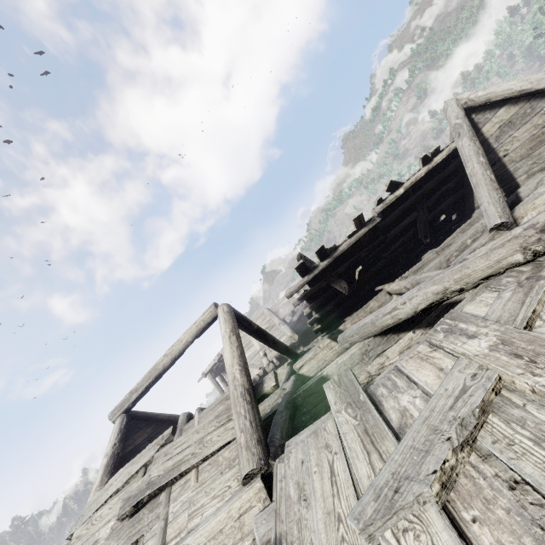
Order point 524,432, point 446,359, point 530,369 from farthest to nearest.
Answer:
point 446,359 → point 530,369 → point 524,432

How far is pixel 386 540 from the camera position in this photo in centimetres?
186

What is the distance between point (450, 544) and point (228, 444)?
12.2ft

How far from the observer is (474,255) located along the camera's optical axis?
370 centimetres

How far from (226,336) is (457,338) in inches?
192

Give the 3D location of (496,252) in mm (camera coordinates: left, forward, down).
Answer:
(-2803, 3404, -250)

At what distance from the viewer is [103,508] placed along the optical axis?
5.47 meters

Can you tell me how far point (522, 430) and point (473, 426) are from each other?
292 mm

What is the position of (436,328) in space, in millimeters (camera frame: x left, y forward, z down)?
(-2011, 3344, 684)

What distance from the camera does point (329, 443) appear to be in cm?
310

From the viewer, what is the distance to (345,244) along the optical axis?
8953mm

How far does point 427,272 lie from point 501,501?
19.8 feet

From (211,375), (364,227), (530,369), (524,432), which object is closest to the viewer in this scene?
(524,432)

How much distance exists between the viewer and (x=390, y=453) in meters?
2.37

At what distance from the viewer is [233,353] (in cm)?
591

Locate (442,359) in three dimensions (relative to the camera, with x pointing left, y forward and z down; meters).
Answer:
(-1.86, 2.98, 0.95)

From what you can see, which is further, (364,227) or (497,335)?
(364,227)

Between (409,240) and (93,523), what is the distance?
12099 mm

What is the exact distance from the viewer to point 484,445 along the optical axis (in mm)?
1923

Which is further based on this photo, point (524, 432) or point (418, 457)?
point (418, 457)

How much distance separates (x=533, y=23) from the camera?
153 ft

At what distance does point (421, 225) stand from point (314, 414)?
25.5ft

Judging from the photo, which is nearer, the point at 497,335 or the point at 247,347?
the point at 497,335
